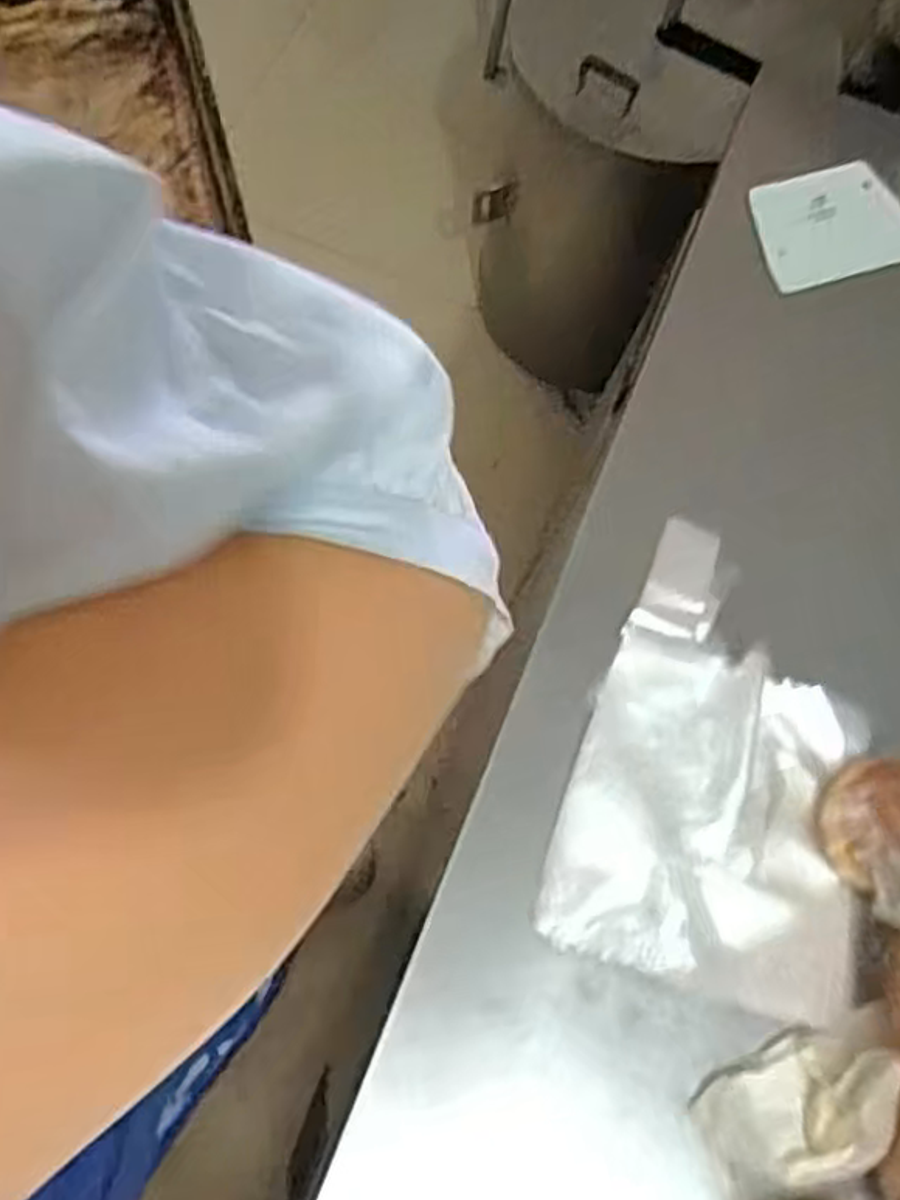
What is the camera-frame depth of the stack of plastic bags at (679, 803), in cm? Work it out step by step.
Opposite edges: (695, 523), (695, 995)
Actual size across the view ~ 28.4 cm
Apparent size = 995 - 523 = 472 px
Focal length ~ 980 px
Depth = focal length * actual size / apparent size = 980 * 28.4 / 472 = 59.0 cm
